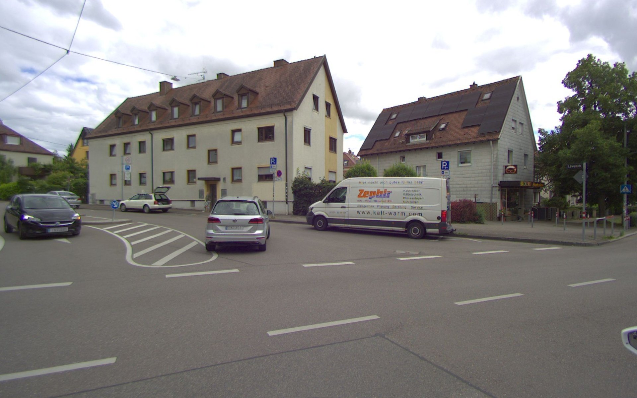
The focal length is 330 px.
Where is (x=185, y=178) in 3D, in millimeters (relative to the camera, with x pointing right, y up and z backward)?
(-11171, 1791, -27003)

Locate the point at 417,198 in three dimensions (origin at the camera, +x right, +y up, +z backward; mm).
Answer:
(4024, 105, -13626)

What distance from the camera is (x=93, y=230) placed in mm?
12822

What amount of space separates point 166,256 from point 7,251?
4.30 m

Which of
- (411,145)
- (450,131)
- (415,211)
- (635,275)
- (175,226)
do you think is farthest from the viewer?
(411,145)

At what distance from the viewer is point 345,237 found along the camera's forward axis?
1271 centimetres

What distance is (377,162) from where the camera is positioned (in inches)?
1367

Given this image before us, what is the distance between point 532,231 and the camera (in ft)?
51.1

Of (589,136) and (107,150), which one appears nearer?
(589,136)

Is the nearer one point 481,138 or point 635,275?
point 635,275

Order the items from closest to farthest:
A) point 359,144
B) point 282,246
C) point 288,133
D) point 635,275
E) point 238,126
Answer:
1. point 635,275
2. point 282,246
3. point 288,133
4. point 238,126
5. point 359,144

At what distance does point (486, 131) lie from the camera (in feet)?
86.4

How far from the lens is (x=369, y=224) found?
14.5 metres

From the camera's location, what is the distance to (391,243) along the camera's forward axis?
11.4 metres

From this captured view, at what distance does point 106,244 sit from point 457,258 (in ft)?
33.5

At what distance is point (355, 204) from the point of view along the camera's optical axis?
14.8 meters

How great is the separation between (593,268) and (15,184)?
175 ft

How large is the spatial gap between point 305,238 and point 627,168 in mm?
27397

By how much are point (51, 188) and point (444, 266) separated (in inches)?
1946

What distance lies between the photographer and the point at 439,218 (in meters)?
13.2

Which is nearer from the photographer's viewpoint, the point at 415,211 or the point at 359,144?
the point at 415,211

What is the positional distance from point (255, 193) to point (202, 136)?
22.3 feet

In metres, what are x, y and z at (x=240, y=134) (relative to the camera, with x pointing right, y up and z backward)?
(-5.99, 4.77, -24.24)
